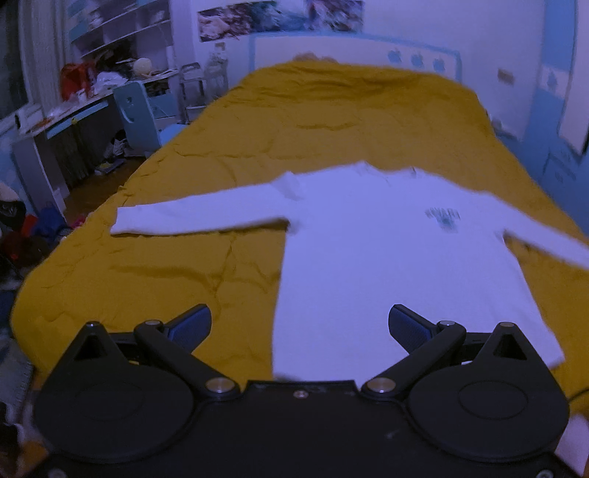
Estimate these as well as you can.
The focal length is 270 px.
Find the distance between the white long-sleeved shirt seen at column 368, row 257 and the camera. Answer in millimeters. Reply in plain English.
491 mm or so.
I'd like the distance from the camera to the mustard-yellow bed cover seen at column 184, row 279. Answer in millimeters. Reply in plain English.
That's 437 mm.
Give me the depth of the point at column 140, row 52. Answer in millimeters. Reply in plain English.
It's roughly 1581 mm from the lens.
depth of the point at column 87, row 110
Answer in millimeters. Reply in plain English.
The depth is 1317 mm.
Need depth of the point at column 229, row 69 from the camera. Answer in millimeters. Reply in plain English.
About 1742 mm from the camera.
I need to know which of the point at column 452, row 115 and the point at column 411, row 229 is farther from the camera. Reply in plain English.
My answer is the point at column 452, row 115.
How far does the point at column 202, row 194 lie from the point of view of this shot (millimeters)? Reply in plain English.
659 mm.
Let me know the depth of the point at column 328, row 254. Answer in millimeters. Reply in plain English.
Somewhere near 502 mm.
